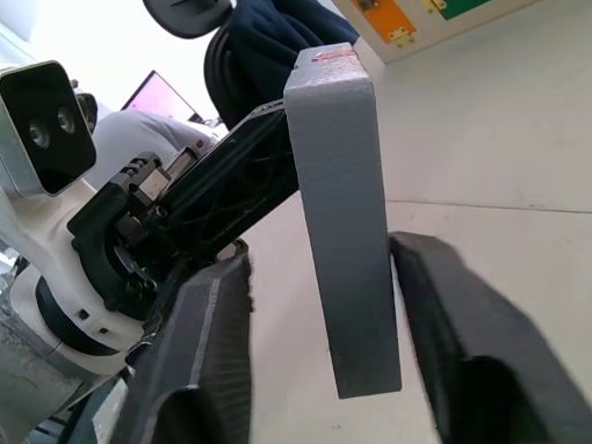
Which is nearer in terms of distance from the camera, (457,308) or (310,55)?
(457,308)

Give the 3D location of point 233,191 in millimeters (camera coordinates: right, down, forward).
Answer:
(-19, -9, 141)

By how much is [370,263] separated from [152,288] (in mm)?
87

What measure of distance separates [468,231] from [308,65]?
0.242 m

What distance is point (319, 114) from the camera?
0.278 ft

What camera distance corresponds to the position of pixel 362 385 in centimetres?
10.6

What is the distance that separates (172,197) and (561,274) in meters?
0.215

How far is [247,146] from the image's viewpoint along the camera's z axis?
13.3 cm

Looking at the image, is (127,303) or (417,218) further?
(417,218)

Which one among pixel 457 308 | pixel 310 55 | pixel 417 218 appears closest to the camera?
pixel 457 308

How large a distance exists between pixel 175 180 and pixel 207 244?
0.024 m

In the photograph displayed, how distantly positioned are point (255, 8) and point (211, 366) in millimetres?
896

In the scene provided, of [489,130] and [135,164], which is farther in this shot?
[489,130]

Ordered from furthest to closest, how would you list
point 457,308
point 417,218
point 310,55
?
point 417,218 > point 310,55 > point 457,308

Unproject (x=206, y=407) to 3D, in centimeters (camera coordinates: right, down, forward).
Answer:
(-1.2, 2.6, 6.1)

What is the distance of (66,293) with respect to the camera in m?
0.146

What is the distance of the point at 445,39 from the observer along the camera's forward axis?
0.539 metres

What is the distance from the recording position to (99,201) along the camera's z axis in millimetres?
146

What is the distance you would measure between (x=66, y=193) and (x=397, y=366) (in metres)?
0.128

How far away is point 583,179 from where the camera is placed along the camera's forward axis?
0.282 m

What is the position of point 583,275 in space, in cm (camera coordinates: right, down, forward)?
(15.2, 2.8, 23.9)

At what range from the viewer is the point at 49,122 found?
14.7cm

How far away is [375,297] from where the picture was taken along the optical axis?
3.78 inches
